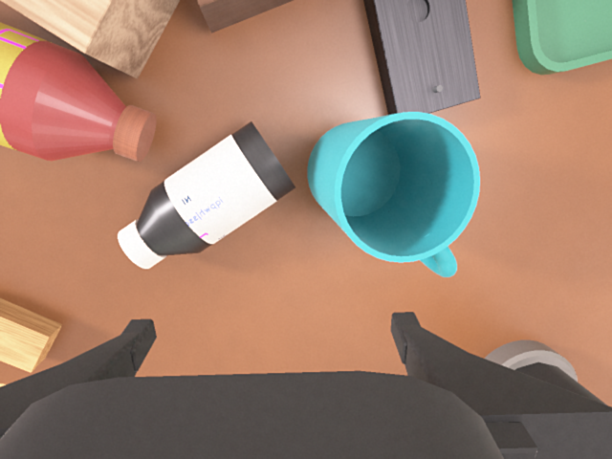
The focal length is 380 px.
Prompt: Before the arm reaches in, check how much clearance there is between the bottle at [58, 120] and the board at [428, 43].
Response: 14.8 cm

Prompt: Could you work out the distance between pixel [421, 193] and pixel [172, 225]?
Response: 15.2 cm

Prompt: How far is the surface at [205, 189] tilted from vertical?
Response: 73°

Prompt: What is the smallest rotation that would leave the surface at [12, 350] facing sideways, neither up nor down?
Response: 90°

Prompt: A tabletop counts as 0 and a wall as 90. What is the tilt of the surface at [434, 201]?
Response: 90°

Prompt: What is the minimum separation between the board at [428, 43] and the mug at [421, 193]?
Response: 0.7 cm

